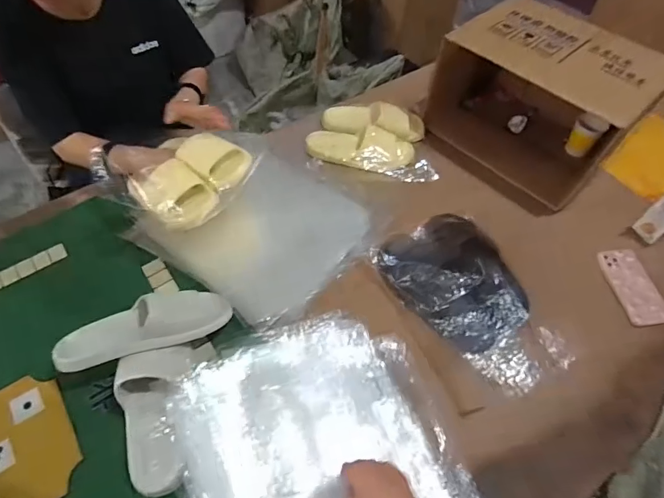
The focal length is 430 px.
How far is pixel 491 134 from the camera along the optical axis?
41.29 inches

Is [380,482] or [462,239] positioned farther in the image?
[462,239]

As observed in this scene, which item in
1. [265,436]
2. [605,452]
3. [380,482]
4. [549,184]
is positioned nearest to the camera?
[380,482]

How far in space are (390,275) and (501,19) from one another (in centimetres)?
57.4

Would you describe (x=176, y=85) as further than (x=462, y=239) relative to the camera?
Yes

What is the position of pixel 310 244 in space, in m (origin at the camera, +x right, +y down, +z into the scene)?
(-0.041, -0.008, 0.793)

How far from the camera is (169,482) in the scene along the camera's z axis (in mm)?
598

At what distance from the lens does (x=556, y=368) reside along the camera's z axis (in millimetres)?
711

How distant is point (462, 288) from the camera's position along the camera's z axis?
717 millimetres

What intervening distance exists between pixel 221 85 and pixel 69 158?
1.42 m

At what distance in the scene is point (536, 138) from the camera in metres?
1.01

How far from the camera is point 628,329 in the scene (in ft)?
2.52

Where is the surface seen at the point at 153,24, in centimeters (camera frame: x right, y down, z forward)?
(-39.5, -49.8, 94.5)

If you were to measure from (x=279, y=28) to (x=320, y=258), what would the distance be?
1411 millimetres

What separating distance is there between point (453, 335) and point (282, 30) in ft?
5.26

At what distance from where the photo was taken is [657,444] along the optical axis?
669mm

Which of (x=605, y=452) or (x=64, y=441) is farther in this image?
(x=605, y=452)

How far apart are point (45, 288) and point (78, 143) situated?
0.949ft

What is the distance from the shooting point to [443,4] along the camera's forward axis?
5.776ft

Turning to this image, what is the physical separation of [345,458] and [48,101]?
0.92 metres

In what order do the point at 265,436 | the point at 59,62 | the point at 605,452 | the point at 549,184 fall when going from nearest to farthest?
the point at 265,436
the point at 605,452
the point at 59,62
the point at 549,184

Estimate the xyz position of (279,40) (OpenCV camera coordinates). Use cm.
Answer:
(-22.7, -90.0, 183.9)

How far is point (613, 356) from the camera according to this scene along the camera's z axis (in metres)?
0.78
